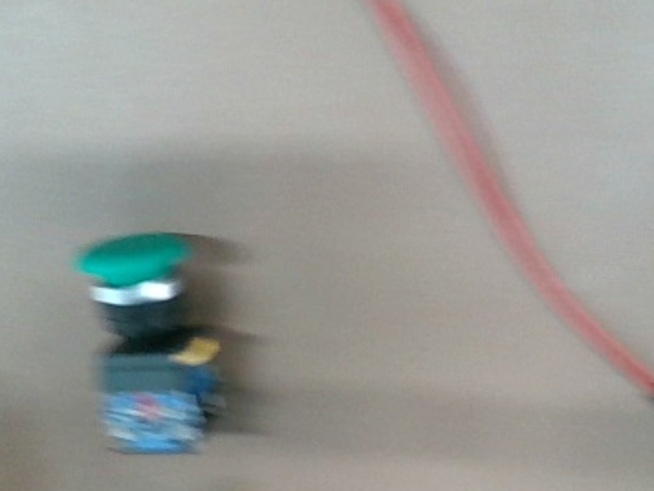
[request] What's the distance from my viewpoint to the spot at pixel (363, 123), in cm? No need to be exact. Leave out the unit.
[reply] 25
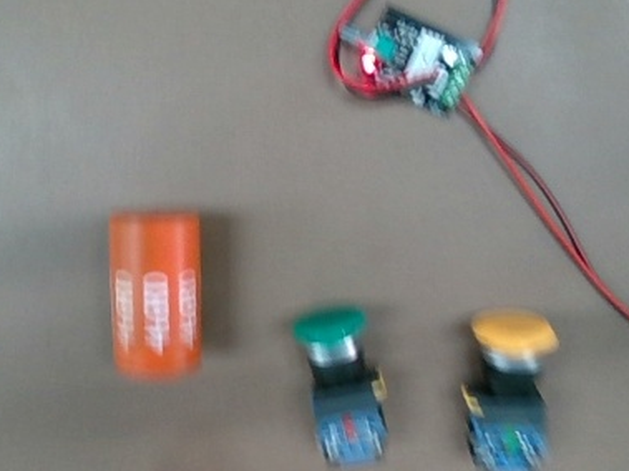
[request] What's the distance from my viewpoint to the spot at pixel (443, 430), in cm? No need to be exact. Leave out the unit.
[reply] 35
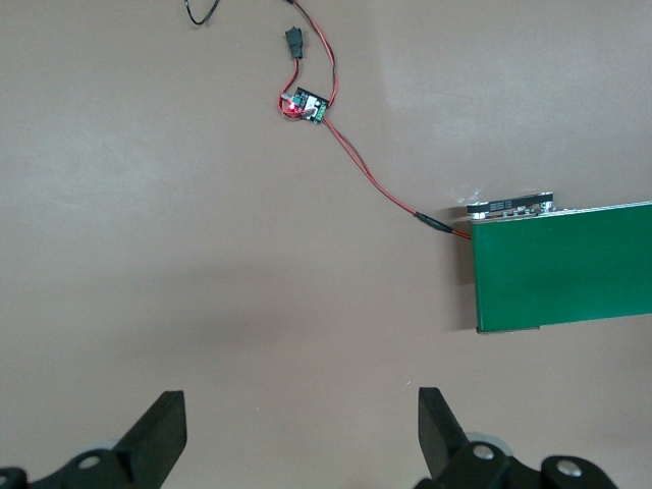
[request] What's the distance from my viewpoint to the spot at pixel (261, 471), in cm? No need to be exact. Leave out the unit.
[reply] 66
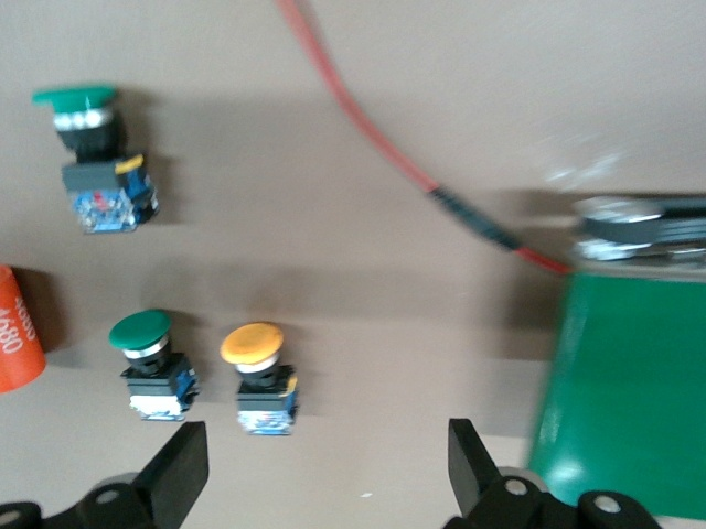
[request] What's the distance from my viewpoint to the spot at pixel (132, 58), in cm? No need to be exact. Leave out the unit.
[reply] 23
